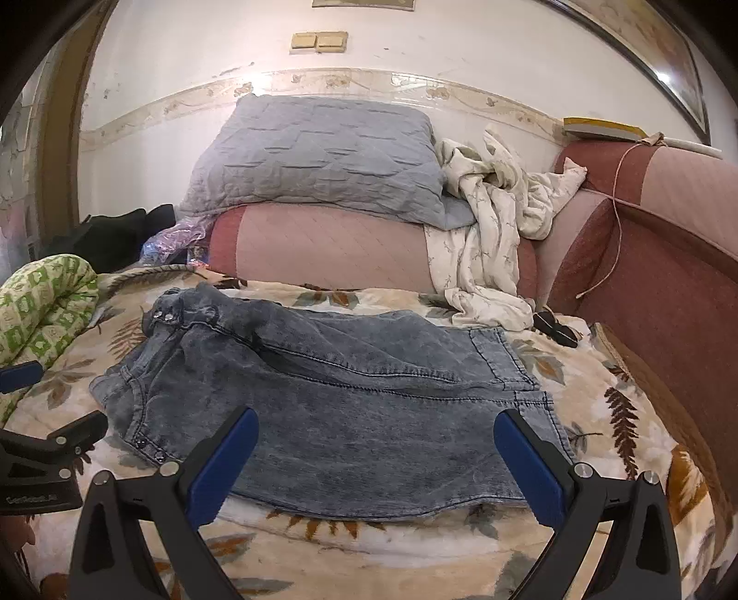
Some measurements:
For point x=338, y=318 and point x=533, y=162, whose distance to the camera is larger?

point x=533, y=162

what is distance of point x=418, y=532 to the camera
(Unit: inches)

7.4 inches

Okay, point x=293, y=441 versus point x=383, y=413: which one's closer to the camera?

point x=293, y=441

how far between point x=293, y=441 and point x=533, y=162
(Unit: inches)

39.1 inches

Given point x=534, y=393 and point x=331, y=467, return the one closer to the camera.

point x=331, y=467

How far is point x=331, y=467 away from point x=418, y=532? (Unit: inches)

3.9 inches

